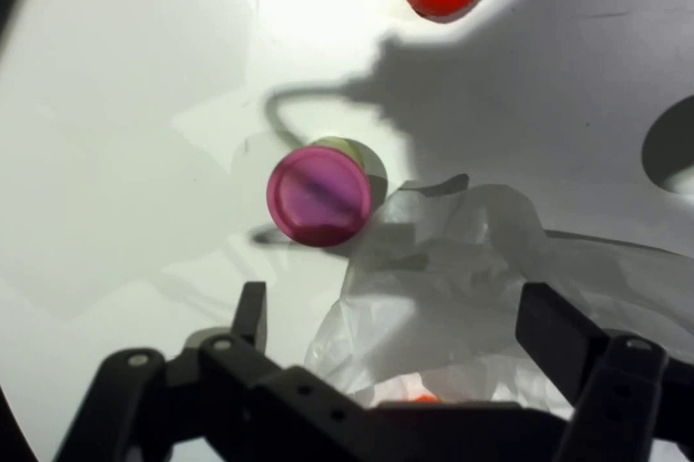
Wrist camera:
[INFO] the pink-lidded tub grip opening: 2 inches
